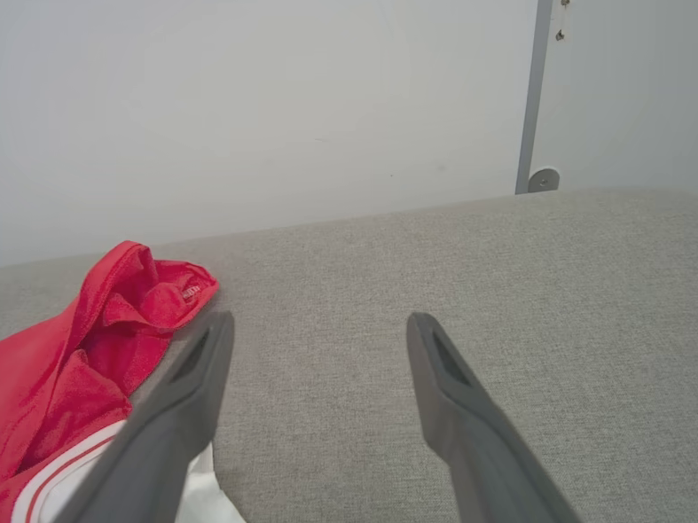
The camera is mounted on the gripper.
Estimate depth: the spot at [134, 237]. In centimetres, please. 59.5
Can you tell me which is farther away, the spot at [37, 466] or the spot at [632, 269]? spot at [632, 269]
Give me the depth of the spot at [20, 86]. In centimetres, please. 47.0
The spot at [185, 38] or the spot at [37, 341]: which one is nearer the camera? spot at [37, 341]
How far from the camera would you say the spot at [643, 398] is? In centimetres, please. 24.9
